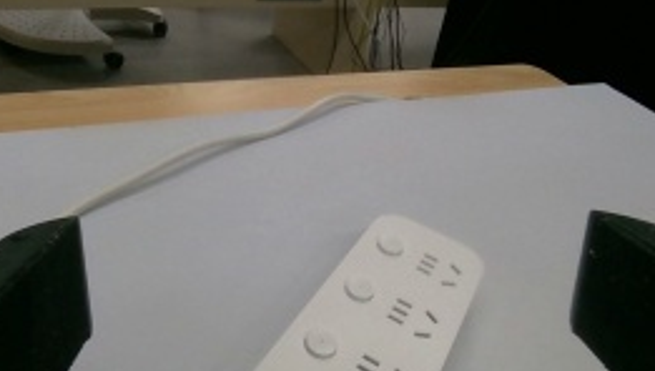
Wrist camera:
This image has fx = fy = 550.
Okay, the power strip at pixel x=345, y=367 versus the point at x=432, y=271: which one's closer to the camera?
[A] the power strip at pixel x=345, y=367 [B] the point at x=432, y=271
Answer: [A] the power strip at pixel x=345, y=367
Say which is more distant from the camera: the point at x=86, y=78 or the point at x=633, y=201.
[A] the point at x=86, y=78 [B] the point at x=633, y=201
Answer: [A] the point at x=86, y=78
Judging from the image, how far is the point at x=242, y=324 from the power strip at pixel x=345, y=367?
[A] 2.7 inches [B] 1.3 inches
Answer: [A] 2.7 inches
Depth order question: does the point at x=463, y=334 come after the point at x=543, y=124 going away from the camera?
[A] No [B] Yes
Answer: [A] No
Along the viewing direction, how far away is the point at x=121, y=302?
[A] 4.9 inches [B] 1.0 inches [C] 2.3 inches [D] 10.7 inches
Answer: [D] 10.7 inches
